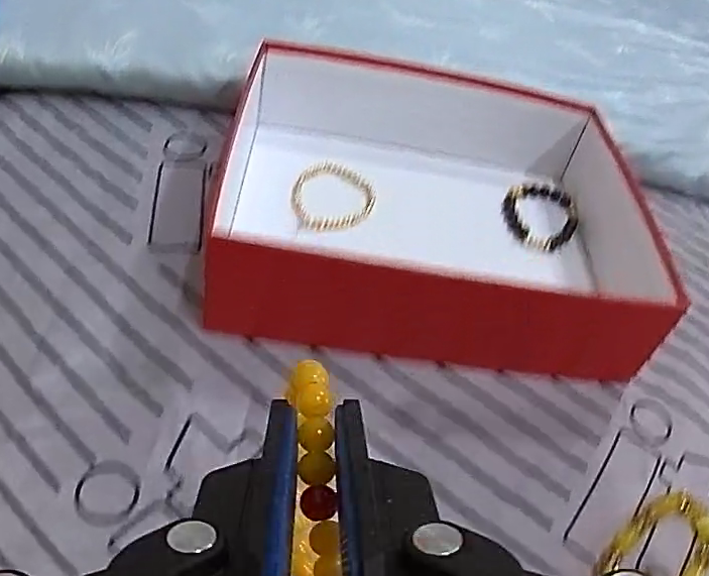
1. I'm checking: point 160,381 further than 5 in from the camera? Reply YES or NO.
YES
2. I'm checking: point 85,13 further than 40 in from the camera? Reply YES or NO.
NO
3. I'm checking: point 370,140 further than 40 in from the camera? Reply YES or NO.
NO
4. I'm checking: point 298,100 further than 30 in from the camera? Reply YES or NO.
NO
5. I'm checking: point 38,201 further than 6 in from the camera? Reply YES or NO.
YES
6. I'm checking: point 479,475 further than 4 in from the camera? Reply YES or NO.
YES
